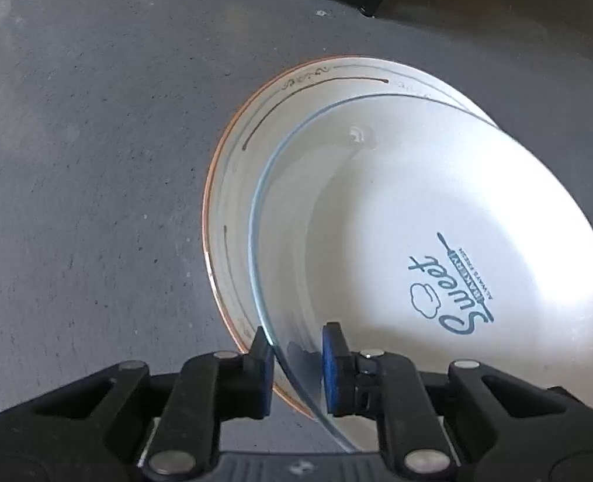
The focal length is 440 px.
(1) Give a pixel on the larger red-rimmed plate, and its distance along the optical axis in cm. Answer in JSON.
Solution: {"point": [235, 169], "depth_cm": 17.8}
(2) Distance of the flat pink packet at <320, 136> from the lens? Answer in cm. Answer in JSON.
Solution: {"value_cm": null}
